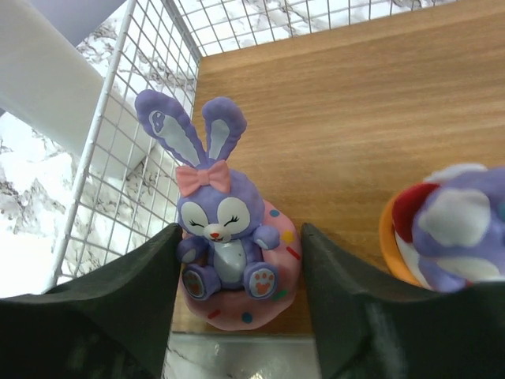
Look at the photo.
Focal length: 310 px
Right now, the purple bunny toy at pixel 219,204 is 3.3 centimeters from the gripper tips.
